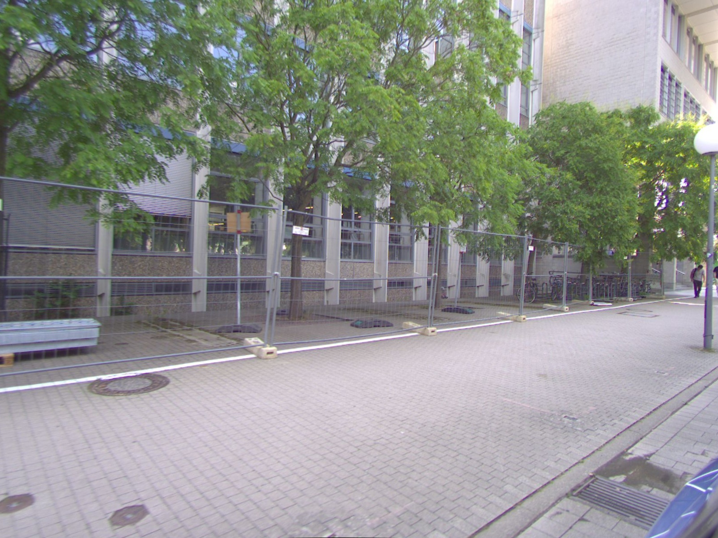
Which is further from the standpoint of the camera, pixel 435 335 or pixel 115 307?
pixel 115 307

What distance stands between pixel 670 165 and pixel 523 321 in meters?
12.9

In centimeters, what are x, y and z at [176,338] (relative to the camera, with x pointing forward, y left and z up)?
(690, 287, -105)

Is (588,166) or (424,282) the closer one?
(588,166)

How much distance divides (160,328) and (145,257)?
5927 mm

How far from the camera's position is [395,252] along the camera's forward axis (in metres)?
20.4

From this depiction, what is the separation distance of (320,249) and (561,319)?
9619 mm

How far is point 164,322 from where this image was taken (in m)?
8.74

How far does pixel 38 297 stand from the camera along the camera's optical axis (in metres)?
11.1

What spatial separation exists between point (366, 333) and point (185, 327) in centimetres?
331

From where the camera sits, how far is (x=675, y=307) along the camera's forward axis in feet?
51.5

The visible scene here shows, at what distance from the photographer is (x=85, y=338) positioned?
666 centimetres

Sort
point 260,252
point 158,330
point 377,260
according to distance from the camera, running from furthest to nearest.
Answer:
point 377,260
point 260,252
point 158,330

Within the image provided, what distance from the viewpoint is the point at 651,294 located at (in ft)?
68.7

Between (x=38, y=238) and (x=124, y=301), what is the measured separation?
266 cm

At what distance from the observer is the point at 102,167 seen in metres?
4.91

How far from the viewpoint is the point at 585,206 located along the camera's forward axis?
14622 mm

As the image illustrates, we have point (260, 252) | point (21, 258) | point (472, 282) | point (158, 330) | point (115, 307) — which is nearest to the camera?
point (158, 330)

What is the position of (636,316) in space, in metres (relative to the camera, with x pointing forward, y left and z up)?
(12.57, -7.61, -1.26)

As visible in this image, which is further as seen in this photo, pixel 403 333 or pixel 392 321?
pixel 392 321

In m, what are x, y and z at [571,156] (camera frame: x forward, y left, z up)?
(14.93, -7.01, 3.59)

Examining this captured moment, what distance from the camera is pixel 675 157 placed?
17.2 m

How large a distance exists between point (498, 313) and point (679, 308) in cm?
822
